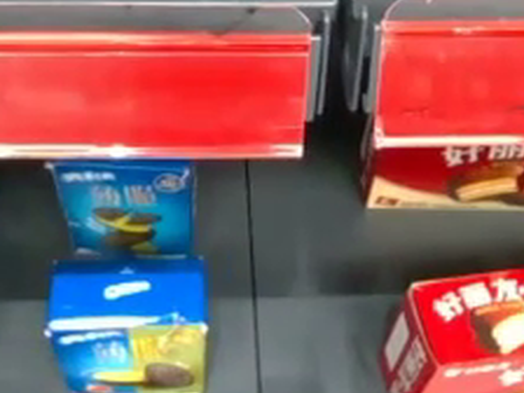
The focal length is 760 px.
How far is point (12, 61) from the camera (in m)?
0.247
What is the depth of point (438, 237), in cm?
65.9
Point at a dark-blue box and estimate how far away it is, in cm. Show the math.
Location: (127, 309)
Endpoints: (47, 330), (206, 327)
Apparent size = sqrt((206 - 47)^2 + (330 - 327)^2) = 159 px
Real size ≈ 10.2 cm
Depth = focal length * real size / apparent size = 760 * 10.2 / 159 = 48.8 cm
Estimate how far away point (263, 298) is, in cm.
62.8
